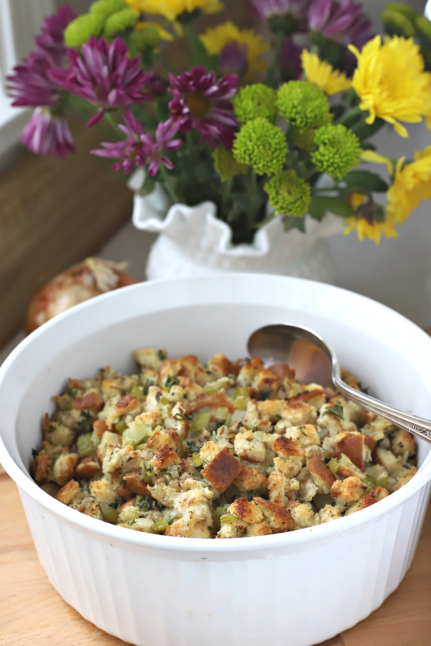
distance camera the yellow onion
Approx. 25.8 inches

The purple chrysanthemum near (x=41, y=64) — depth?
Approx. 23.6 inches

How far away from the viewer does the stuffing near (x=216, y=448) sit?
Approx. 19.7 inches

Check whether the distance from the camera to the white ruffled vase is below 20 inches. True or false?
False

the depth at the yellow chrysanthemum near (x=242, y=39)?
Approx. 26.5 inches

Depth to the spot at pixel (x=404, y=62), please.
Approx. 21.9 inches

